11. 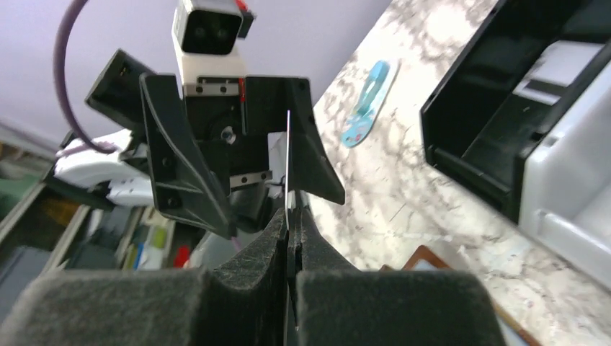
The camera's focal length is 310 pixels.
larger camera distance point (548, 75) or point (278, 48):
point (278, 48)
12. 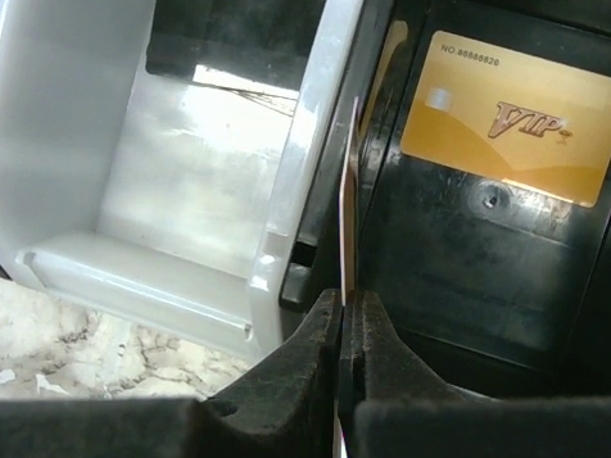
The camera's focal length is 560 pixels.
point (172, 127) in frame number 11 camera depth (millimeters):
204
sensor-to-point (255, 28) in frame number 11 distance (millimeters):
626
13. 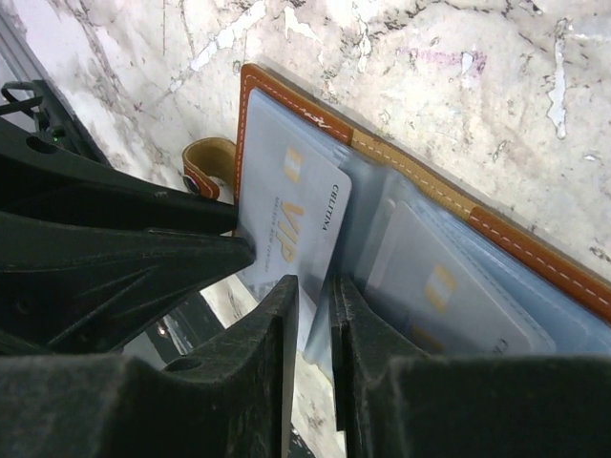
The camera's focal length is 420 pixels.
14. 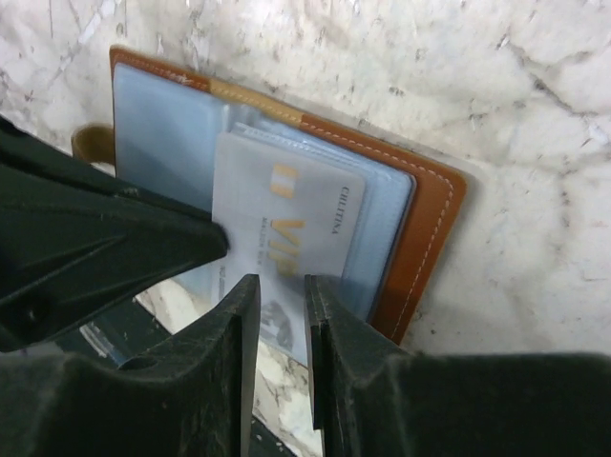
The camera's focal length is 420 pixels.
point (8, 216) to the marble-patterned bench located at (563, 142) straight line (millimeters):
162
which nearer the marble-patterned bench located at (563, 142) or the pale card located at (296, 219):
marble-patterned bench
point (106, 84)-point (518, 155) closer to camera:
point (518, 155)
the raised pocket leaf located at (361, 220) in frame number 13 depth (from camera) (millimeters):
129
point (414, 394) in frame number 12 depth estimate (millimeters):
78
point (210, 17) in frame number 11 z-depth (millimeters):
225
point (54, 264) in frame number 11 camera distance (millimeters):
1854
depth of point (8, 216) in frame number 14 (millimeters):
128
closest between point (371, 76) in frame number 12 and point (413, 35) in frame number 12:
point (371, 76) in frame number 12
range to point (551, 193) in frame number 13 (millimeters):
91
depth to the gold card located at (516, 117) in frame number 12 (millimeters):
226
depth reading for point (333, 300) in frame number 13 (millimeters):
124
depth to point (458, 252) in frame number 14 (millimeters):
129
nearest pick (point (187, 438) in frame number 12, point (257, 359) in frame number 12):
point (187, 438) in frame number 12
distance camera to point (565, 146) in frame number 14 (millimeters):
105
